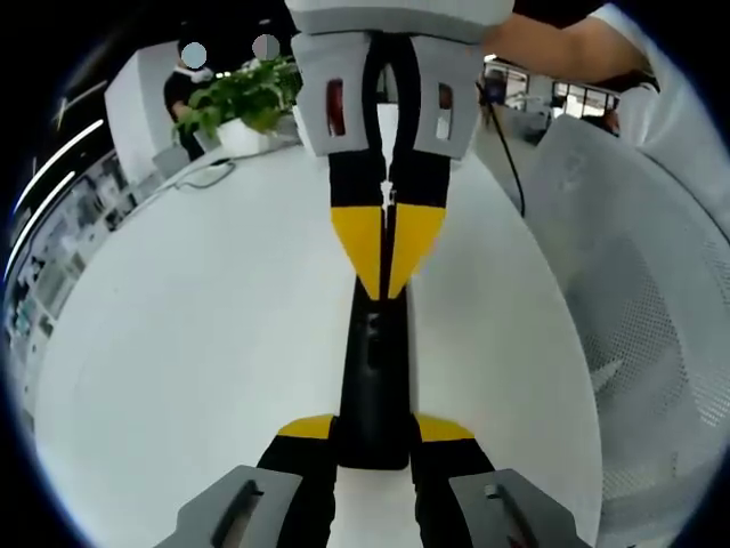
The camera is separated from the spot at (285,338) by 6.3 inches.
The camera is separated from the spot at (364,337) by 5.6 inches.
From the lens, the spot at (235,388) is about 5.3 inches away.
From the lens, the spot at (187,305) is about 7.3 inches away.
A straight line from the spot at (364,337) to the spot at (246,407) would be 3.6 inches long.
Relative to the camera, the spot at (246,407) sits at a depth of 5.0 inches.
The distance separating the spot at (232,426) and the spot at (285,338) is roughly 2.9 inches.
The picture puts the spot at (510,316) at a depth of 6.3 inches.
